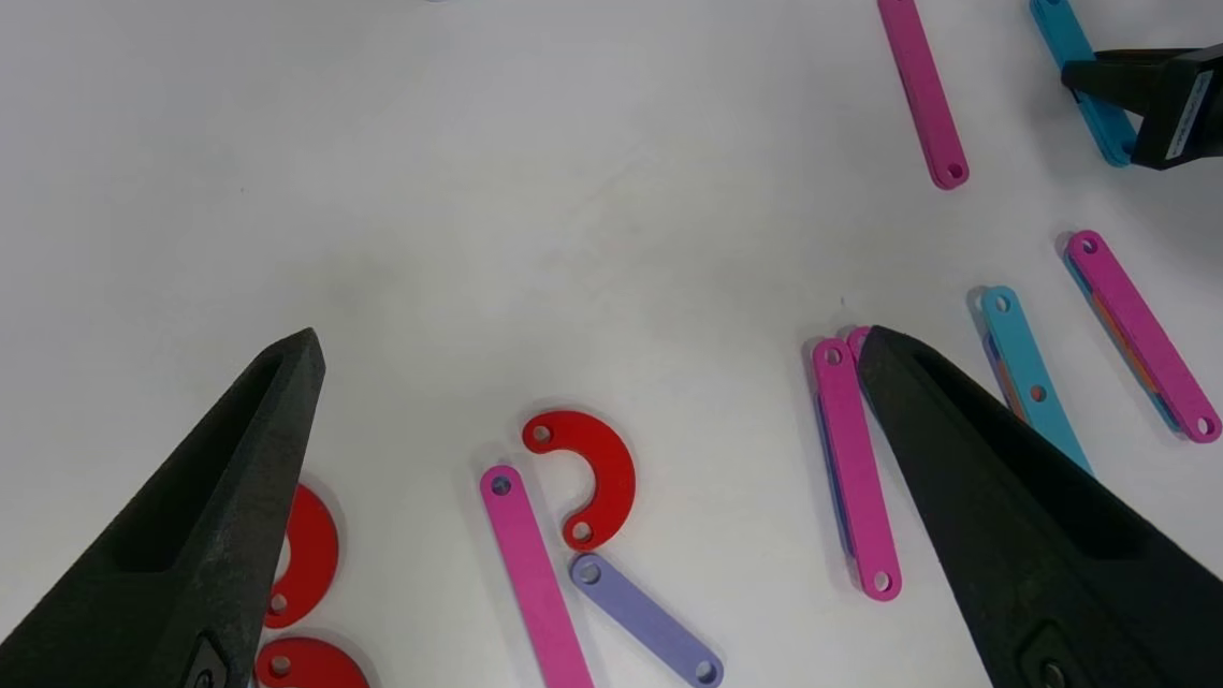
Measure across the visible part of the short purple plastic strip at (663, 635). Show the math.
True size ≈ 9.0 cm
Edges: (575, 559), (719, 684)
Apparent size = √((719 - 575)² + (684 - 559)²) = 191 px
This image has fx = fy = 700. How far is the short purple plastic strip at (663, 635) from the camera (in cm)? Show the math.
Distance = focal length · true size / apparent size = 700 · 9.0 / 191 = 33.0 cm
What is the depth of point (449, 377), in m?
0.340
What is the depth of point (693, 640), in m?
0.326
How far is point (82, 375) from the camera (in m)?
0.325
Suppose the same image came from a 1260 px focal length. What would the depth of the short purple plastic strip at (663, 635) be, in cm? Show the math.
Distance = focal length · true size / apparent size = 1260 · 9.0 / 191 = 59.4 cm
